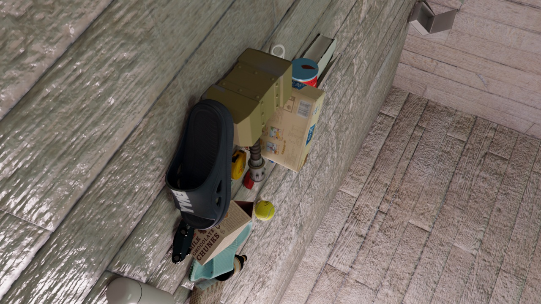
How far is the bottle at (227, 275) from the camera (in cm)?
121.8
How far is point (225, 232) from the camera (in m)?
0.91
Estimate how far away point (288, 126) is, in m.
0.88
